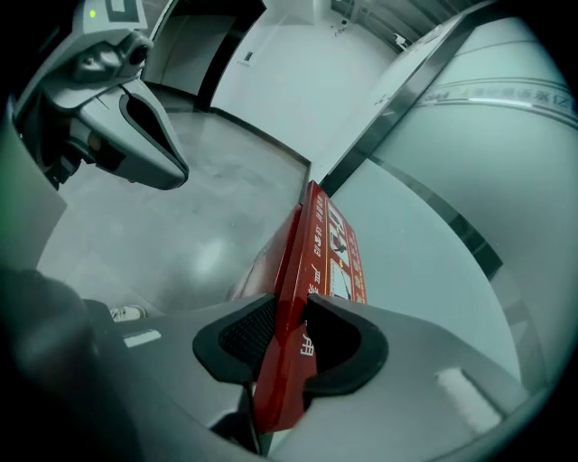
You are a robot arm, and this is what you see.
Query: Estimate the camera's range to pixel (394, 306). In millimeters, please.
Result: 216
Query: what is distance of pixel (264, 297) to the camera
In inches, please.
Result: 3.8
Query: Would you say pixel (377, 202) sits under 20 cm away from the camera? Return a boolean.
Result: false
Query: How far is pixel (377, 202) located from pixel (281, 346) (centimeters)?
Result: 51.1
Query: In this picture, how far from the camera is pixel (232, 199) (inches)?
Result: 45.1
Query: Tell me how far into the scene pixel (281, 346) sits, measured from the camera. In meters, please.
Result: 0.081
